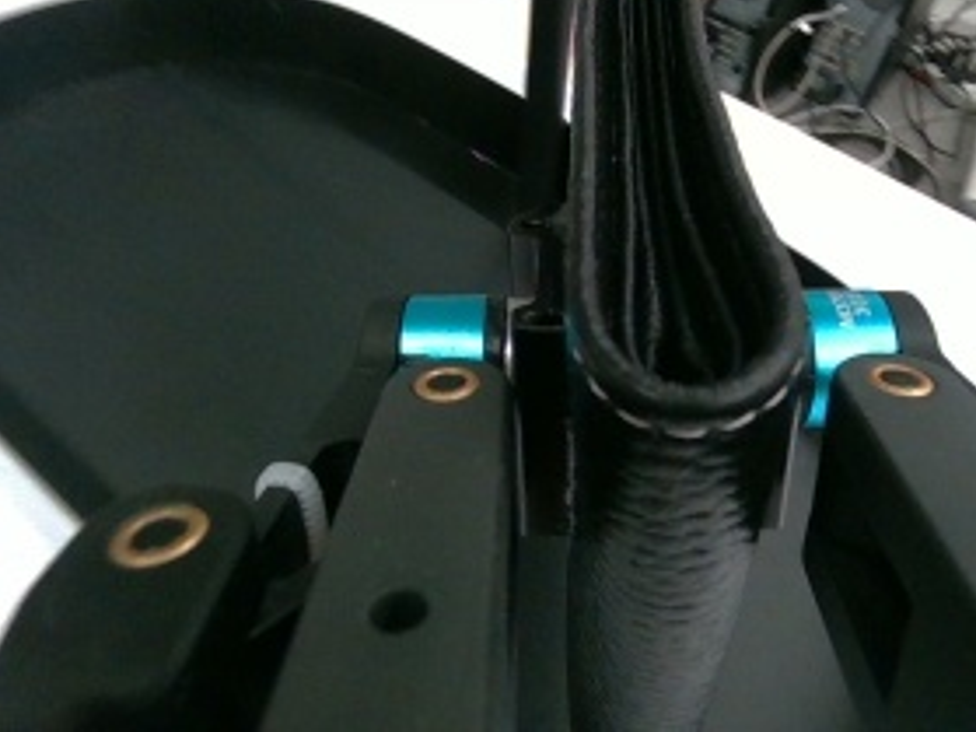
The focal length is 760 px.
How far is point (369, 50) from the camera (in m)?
0.25
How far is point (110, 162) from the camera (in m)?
0.22
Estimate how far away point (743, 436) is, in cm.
6.8
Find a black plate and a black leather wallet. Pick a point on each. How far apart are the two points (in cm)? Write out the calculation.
Black plate: pixel (176, 166), depth ≈ 22.7 cm
Black leather wallet: pixel (687, 316), depth ≈ 9.2 cm
Offset in the image plane ≈ 13.9 cm
Depth offset = 22.7 - 9.2 = 13.5 cm
Total distance = √(offset in the image plane² + depth offset²) = √(13.9² + 13.5²) = 19.4 cm
